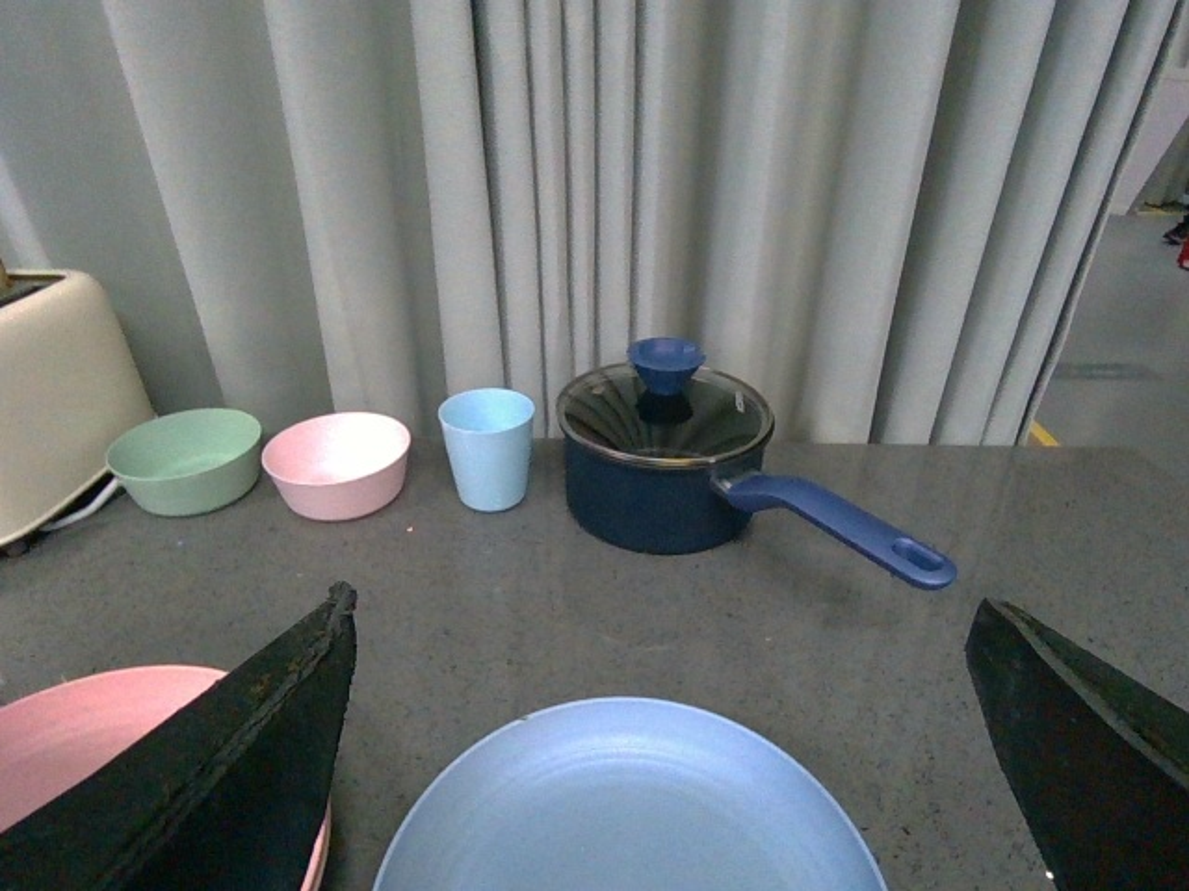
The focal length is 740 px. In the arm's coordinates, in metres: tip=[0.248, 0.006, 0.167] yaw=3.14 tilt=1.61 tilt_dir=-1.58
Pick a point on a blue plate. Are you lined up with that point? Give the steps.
Blue plate: at (632, 804)
Where the gripper would land if lowered straight down: below the picture
Error right in the picture ≈ 0.003 m
Error up in the picture ≈ 0.168 m
Picture right, in the arm's axes = (cos(yaw), sin(yaw)) = (cos(3.14), sin(3.14)) = (-1.000, 0.002)
Picture up, in the arm's axes = (-sin(yaw), cos(yaw)) = (-0.002, -1.000)
Move = error right × picture right + error up × picture up = 0.003 × (-1.000, 0.002) + 0.168 × (-0.002, -1.000) = (-0.003, -0.168) m
Goal = tip + move = (0.248, 0.006) + (-0.003, -0.168) = (0.245, -0.162) m
Distance to move = √((-0.003)² + (-0.168)²) = 0.168 m
Lined up (within 0.02 m)? 0.168 ≥ 0.02, so no
